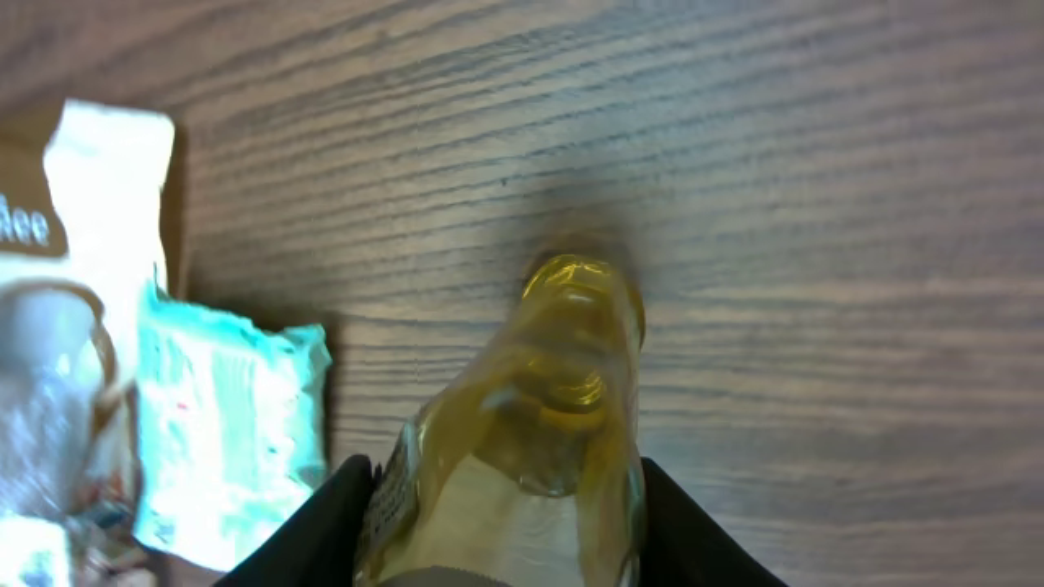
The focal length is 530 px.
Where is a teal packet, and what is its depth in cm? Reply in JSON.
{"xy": [230, 375], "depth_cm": 18.5}
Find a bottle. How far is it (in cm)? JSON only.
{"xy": [509, 499], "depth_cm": 6.4}
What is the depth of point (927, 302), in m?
0.182
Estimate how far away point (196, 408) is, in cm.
19.5
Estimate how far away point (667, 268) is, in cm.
19.3
